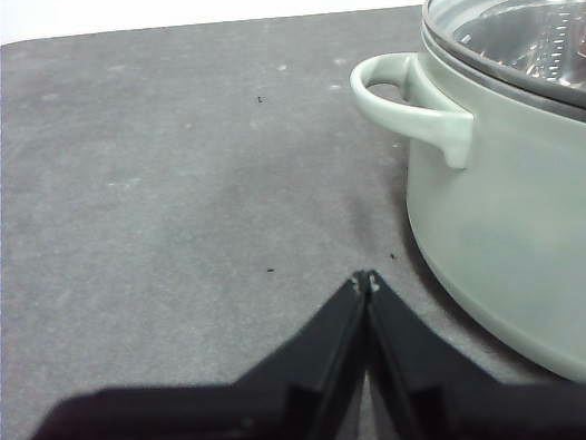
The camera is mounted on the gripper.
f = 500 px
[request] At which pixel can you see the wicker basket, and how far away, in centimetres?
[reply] I don't see the wicker basket anywhere in the frame.
